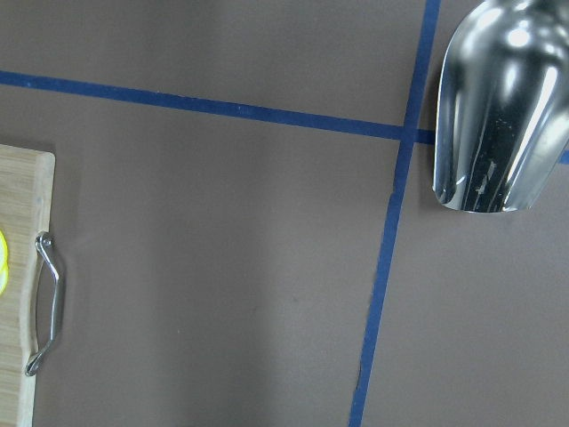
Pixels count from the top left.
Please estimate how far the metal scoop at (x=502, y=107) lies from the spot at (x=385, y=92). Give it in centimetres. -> 7.8
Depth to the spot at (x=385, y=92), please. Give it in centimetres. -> 29.9
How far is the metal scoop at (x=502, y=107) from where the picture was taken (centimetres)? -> 26.9
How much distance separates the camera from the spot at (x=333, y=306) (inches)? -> 12.7
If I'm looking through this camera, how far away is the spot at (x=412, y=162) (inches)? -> 12.0
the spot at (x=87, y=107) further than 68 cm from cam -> no
